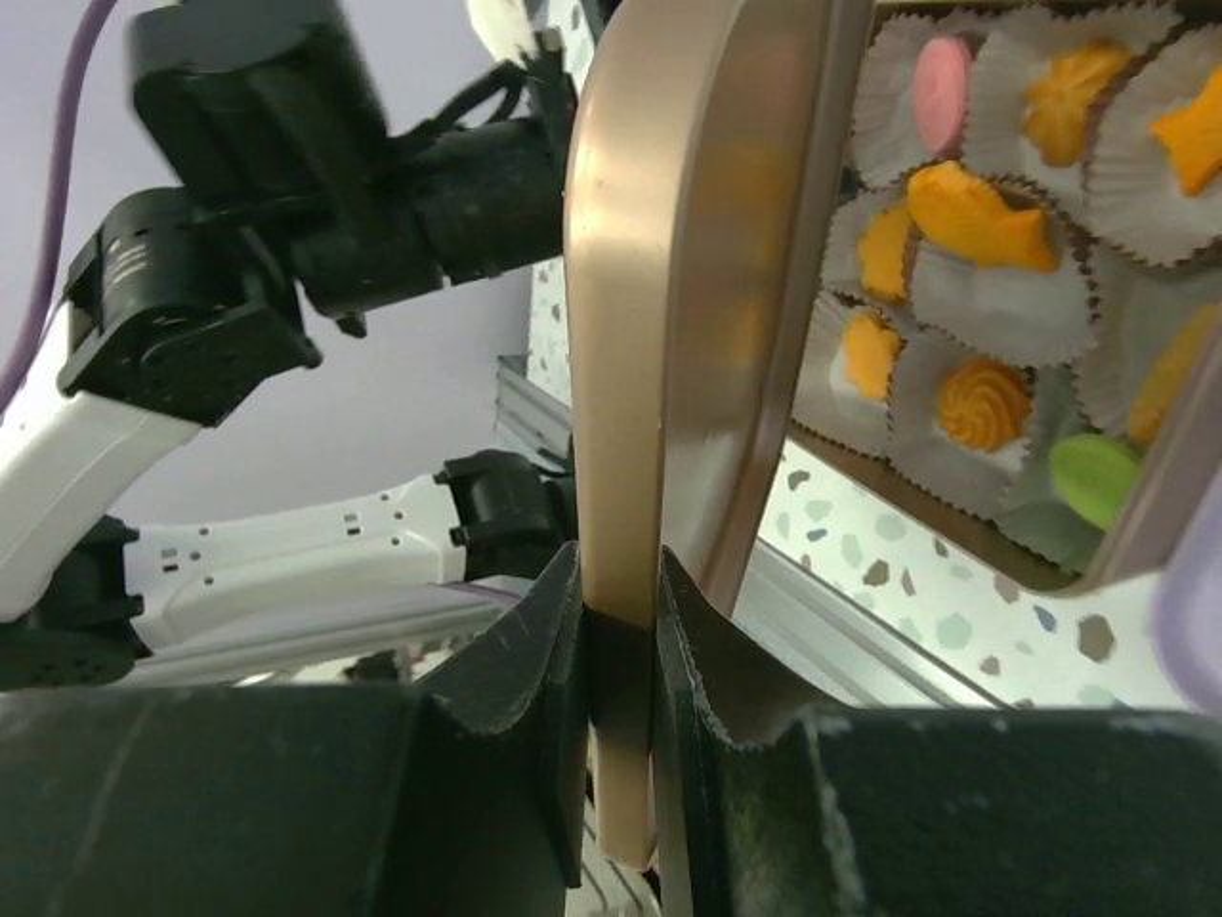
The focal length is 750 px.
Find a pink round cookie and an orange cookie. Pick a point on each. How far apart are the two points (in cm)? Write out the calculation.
Pink round cookie: pixel (940, 77), depth ≈ 30.5 cm
Orange cookie: pixel (957, 209), depth ≈ 29.6 cm
Difference across the image ≈ 5.8 cm
Depth difference = 30.5 - 29.6 = 0.9 cm
Straight-line distance = √(difference across the image² + depth difference²) = √(5.8² + 0.9²) = 5.9 cm
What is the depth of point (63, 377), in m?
0.282
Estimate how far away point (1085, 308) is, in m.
0.270
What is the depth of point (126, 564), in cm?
43.4
